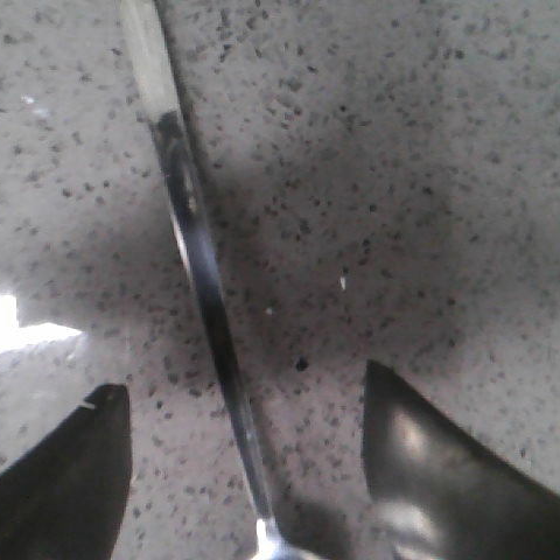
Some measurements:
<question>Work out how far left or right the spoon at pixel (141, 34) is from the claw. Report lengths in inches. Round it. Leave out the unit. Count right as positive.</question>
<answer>-1</answer>
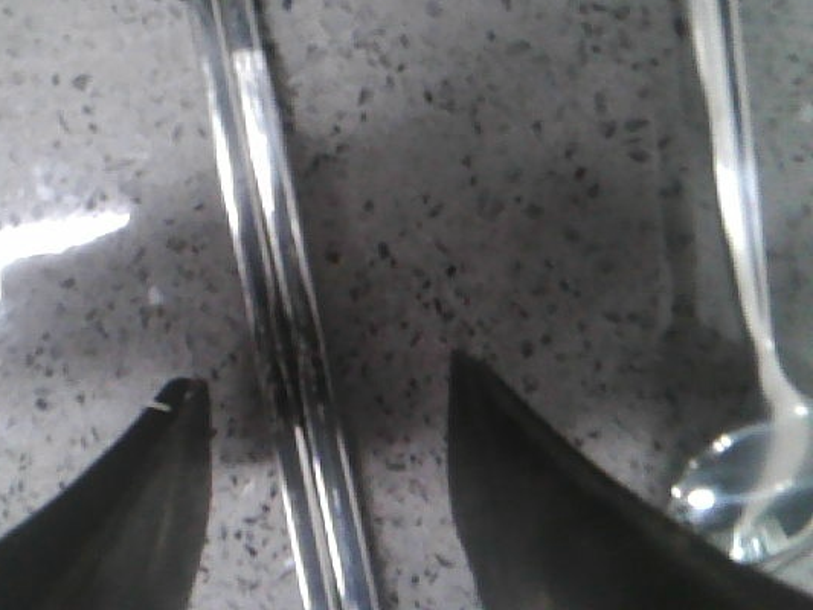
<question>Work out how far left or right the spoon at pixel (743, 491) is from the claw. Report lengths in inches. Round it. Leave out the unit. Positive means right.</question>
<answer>3</answer>
